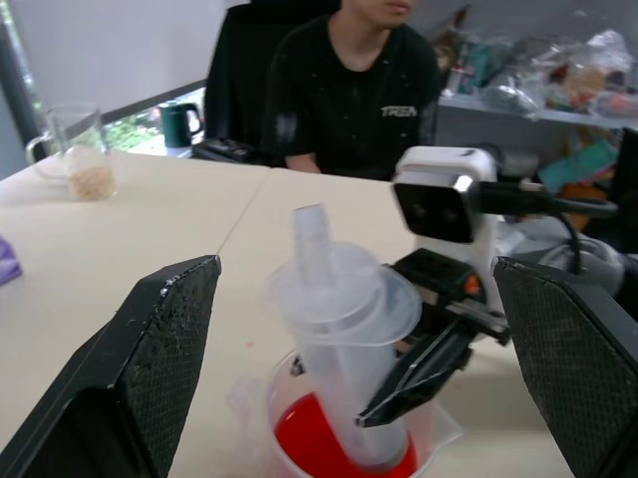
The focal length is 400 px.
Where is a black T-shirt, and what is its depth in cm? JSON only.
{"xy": [350, 101], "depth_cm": 90.8}
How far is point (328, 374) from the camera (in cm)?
15.0
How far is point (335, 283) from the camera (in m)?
0.14
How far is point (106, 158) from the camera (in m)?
0.55
